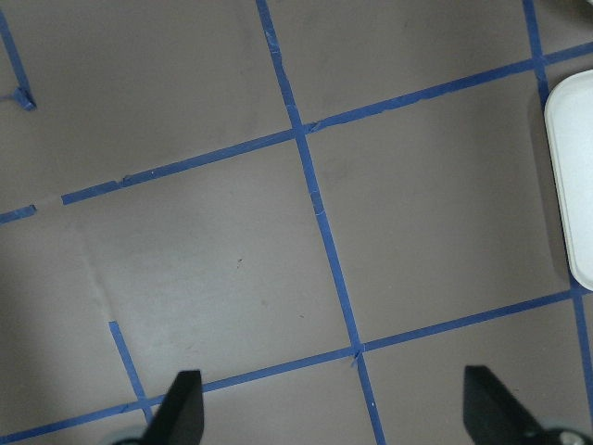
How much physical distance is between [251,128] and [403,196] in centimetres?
16.6

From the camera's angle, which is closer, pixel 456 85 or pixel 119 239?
pixel 456 85

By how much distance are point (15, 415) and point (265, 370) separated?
0.958ft

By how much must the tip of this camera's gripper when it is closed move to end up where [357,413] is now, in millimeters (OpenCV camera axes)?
(54, 155, 321)

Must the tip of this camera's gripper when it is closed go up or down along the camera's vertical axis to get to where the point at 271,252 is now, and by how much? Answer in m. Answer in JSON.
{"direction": "up", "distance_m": 0.026}

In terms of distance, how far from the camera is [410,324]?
1.510 feet

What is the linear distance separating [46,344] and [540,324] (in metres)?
0.53

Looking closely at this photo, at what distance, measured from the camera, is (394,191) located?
1.423ft

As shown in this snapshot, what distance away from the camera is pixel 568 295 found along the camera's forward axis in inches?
17.82

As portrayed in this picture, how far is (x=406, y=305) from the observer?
0.46 m

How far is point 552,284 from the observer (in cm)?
45.0

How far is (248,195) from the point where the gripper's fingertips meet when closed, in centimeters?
29.5

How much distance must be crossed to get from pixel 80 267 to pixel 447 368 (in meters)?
0.41

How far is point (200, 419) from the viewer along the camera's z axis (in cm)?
14.3

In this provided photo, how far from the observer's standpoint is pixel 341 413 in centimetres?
48.1

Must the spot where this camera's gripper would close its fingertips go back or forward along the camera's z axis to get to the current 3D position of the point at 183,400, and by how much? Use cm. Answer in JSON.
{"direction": "back", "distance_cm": 3.6}

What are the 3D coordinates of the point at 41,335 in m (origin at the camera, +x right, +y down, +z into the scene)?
(-0.279, 0.122, 0.466)

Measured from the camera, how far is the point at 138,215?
440 millimetres

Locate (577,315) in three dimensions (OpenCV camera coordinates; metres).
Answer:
(0.297, 0.099, 0.457)

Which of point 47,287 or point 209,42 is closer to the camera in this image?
point 209,42

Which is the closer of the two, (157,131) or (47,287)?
(157,131)

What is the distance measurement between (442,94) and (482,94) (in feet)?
0.13

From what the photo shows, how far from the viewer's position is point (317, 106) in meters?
0.42

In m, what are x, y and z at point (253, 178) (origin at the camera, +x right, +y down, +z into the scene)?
(-0.045, -0.044, 0.432)

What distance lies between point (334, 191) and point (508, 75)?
0.20m
